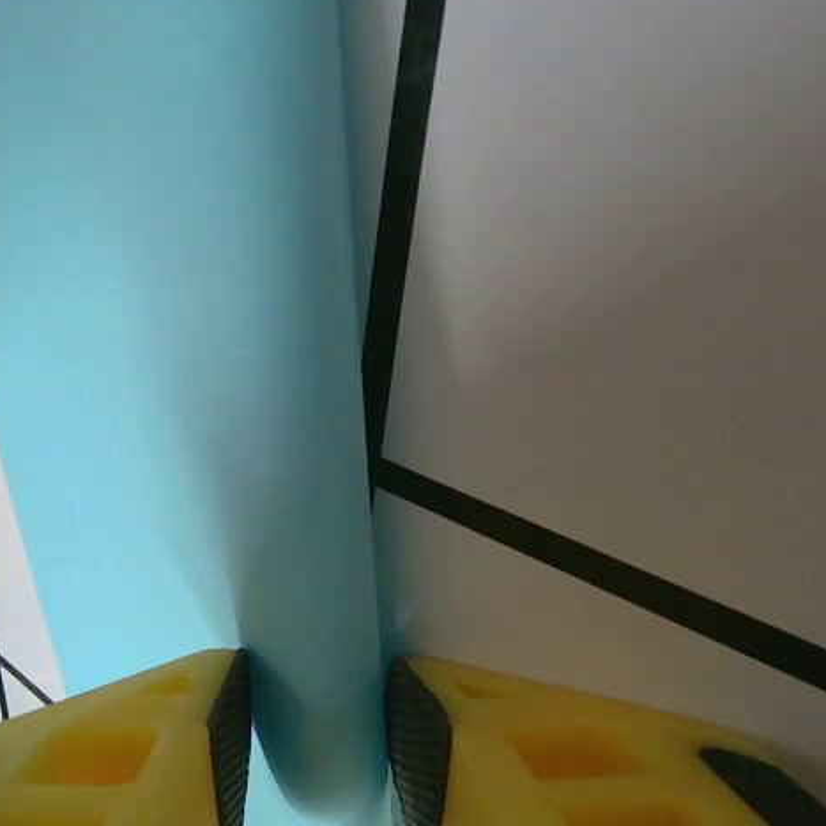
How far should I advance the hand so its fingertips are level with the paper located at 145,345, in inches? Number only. 0.9
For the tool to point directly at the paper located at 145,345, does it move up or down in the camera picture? up
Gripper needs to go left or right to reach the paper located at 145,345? left
